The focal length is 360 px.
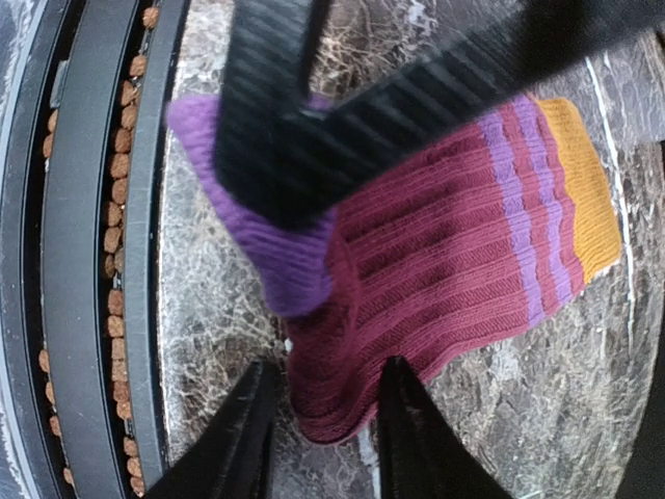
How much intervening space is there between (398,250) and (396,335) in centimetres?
2.6

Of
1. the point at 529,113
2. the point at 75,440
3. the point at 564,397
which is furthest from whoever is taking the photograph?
the point at 564,397

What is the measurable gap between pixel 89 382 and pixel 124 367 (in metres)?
0.01

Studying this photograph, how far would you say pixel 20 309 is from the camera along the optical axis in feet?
0.29

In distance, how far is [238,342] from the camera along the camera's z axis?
0.10 metres

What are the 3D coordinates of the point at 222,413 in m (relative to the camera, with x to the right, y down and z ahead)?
(-0.017, 0.029, 0.057)

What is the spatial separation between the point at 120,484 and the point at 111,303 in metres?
0.07

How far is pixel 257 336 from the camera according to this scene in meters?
0.11

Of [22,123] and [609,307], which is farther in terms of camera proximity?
[609,307]

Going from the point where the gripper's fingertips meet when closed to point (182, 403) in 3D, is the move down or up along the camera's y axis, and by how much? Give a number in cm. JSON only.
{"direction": "down", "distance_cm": 1.9}

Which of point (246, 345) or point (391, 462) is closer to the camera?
point (391, 462)

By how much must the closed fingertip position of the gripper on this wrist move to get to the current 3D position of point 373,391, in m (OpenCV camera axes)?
(0.015, 0.014, 0.024)

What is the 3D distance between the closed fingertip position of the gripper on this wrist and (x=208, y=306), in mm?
44

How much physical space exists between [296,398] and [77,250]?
0.08 m

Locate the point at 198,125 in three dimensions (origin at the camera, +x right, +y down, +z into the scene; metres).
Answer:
(-0.017, -0.017, 0.045)

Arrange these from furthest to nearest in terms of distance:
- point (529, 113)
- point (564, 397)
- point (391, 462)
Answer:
point (564, 397) → point (529, 113) → point (391, 462)

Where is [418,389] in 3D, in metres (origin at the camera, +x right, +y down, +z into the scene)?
(0.019, 0.027, 0.064)

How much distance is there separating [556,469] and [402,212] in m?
0.17

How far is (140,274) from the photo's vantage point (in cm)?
9.8

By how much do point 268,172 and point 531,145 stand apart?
112 mm

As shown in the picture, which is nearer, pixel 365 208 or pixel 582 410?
pixel 365 208

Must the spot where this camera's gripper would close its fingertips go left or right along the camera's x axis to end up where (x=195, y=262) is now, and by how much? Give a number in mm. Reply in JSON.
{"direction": "left", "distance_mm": 39}

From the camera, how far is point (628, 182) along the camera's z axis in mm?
146

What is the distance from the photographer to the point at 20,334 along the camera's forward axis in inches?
3.43

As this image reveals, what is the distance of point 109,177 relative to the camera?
97 mm

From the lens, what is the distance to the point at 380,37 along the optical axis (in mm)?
112

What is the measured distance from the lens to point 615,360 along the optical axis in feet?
0.48
